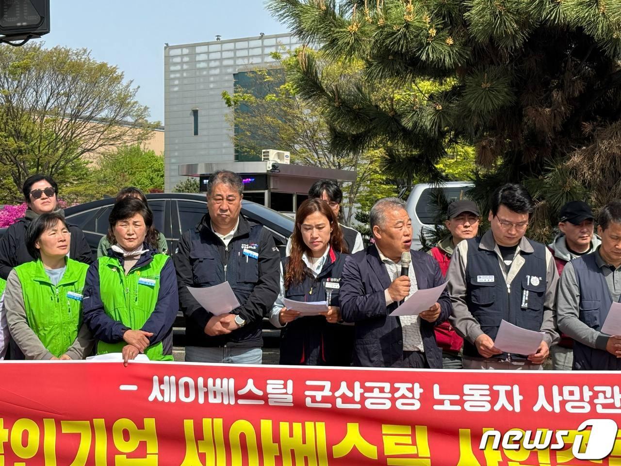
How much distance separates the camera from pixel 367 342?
3951 millimetres

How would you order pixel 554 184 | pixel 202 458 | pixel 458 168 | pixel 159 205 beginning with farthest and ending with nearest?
pixel 458 168 > pixel 159 205 > pixel 554 184 > pixel 202 458

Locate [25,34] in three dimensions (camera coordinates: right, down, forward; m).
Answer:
(-2.67, -1.86, 6.59)

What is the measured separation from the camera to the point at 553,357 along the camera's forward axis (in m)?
4.60

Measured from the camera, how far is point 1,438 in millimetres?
3775

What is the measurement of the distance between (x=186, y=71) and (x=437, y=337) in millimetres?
47275

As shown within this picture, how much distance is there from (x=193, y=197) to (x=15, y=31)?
2.69 metres

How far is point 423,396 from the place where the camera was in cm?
357

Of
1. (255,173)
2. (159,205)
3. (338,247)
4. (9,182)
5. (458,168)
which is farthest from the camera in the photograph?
(9,182)

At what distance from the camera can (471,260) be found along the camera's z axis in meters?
4.18

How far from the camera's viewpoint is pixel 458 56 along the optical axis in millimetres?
6184

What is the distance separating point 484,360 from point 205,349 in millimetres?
1706

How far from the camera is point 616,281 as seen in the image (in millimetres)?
4031

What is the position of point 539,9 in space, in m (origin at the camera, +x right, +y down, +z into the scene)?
(1.80, -1.75, 5.53)

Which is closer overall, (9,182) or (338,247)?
(338,247)

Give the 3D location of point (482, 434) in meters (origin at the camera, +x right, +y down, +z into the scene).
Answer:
(0.86, 1.00, 3.51)

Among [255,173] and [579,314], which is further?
[255,173]

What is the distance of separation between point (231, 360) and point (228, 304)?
47 centimetres

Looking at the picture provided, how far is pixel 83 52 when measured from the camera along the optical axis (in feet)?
98.7

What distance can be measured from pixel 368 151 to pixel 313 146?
19.8 m

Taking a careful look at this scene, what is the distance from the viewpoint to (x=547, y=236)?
617 centimetres

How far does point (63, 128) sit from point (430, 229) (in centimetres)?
2679

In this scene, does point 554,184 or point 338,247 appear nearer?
point 338,247
